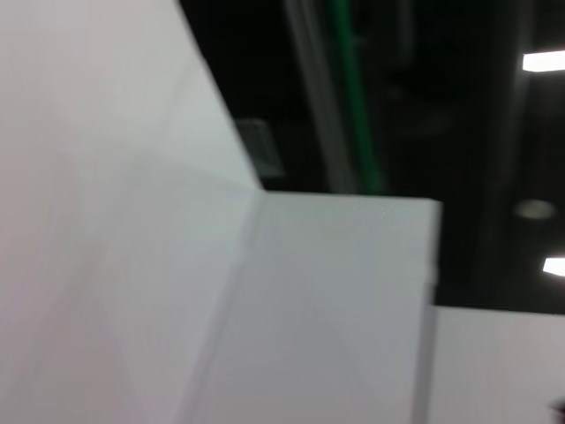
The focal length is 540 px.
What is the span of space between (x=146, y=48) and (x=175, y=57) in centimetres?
8.5

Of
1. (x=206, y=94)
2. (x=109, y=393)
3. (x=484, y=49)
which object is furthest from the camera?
(x=484, y=49)

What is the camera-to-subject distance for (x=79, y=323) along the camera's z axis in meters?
0.706

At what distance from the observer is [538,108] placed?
8.719ft

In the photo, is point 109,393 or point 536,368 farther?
point 536,368

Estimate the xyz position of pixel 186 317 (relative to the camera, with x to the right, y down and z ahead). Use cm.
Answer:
(-15.9, 18.3, 95.3)

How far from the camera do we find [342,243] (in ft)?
3.708

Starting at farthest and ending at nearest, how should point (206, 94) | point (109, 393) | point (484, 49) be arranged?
1. point (484, 49)
2. point (206, 94)
3. point (109, 393)

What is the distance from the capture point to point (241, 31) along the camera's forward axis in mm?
2676

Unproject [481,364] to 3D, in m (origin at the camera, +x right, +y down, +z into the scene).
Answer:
(0.509, 0.373, 1.348)

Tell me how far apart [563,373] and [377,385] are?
61.3cm

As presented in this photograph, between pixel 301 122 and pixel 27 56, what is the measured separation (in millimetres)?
2337

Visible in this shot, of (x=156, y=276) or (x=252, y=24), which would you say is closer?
(x=156, y=276)

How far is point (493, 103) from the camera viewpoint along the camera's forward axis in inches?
102.59

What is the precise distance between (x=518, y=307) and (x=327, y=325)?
275.7cm

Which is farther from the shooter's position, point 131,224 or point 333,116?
point 333,116

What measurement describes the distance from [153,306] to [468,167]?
8.011ft

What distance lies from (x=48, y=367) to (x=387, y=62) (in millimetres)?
2296

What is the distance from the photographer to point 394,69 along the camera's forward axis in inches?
103.25

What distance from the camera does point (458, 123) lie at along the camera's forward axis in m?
2.735

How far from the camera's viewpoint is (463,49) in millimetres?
2498

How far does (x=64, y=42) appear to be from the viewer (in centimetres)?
65.4

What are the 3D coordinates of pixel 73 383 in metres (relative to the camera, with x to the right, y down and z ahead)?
(-0.260, 0.218, 0.698)
